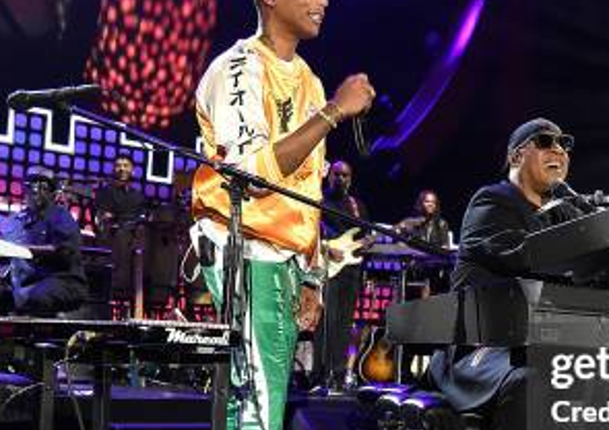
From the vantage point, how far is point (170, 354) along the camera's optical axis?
260 cm

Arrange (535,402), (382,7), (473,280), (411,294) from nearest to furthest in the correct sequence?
(535,402) → (473,280) → (411,294) → (382,7)

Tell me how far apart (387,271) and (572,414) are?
7413mm

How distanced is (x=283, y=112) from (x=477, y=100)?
972 centimetres

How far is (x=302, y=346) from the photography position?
10.6 metres

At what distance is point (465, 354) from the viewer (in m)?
3.54

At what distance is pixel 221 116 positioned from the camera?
339 cm

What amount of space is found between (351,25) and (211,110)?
33.3 ft

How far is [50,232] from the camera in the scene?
9326 millimetres

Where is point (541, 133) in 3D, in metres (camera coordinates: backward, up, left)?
(-3.90, 0.32, -0.93)

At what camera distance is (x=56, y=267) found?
9.36 m

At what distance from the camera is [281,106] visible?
3484mm

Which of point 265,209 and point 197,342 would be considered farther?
point 265,209

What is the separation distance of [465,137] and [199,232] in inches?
389

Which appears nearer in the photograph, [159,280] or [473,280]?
[473,280]

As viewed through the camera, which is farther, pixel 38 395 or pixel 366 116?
pixel 366 116

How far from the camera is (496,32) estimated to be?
12.6 m

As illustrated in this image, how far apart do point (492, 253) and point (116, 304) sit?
855 centimetres

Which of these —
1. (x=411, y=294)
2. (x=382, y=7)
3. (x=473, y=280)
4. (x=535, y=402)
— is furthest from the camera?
(x=382, y=7)

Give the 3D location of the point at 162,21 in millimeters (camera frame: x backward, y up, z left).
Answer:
(-12669, 2362, 1726)

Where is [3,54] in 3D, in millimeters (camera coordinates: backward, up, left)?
(-11552, 1755, 3288)

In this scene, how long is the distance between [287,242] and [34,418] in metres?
1.19

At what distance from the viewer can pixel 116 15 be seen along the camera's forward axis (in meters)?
12.4
